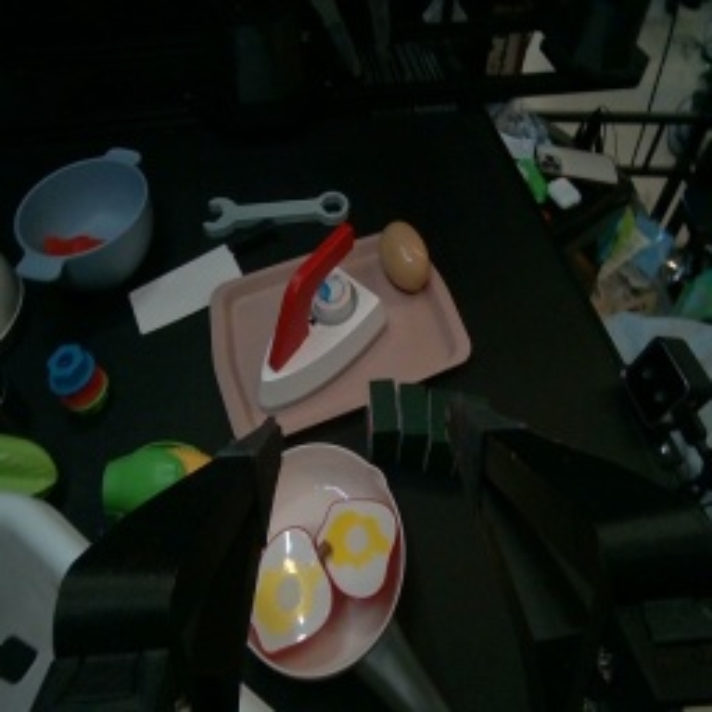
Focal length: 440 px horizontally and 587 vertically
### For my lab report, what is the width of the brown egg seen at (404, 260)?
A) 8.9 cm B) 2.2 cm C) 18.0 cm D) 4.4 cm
D)

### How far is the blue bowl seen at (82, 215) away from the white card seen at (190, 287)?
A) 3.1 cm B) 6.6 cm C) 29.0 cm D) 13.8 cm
D)

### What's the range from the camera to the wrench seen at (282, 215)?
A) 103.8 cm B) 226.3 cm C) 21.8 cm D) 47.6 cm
D)

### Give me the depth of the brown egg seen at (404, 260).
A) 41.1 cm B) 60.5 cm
A)

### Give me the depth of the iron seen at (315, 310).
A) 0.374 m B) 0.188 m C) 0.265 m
A)

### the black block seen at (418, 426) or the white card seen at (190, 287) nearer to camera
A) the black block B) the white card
A)

